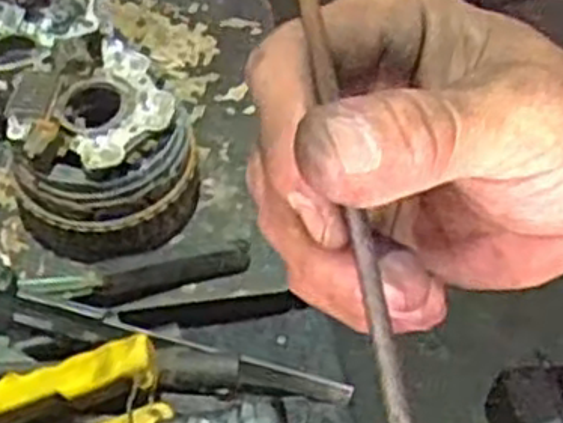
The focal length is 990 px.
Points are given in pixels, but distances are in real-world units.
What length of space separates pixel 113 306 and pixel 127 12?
0.931ft

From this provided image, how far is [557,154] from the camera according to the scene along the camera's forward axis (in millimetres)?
239

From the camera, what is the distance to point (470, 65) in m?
0.254

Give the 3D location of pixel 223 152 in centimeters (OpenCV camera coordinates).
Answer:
(-4.2, -4.3, 72.1)

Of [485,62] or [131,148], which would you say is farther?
[131,148]

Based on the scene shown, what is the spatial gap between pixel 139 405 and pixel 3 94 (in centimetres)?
30.6

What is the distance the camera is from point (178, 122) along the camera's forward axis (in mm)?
643

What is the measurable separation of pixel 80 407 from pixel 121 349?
38 millimetres

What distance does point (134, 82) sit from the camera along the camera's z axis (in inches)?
24.97

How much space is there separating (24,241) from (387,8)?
0.471m

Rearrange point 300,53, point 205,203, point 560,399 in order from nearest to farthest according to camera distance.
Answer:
1. point 300,53
2. point 560,399
3. point 205,203

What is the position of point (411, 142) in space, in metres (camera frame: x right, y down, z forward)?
(0.028, -0.015, 0.219)

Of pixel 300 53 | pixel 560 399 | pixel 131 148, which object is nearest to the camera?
pixel 300 53

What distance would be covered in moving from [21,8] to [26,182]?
8.33 inches

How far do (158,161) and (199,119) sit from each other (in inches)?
4.95

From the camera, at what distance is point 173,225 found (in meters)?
0.663

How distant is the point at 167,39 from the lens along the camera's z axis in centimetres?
79.2

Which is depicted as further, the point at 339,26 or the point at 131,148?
the point at 131,148

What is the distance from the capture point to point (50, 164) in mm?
617

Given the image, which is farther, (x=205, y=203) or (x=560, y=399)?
(x=205, y=203)

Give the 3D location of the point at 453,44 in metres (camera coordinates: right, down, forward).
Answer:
(0.044, -0.043, 0.256)

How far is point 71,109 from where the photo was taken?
2.104 feet

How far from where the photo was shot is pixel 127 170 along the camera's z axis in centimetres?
61.2
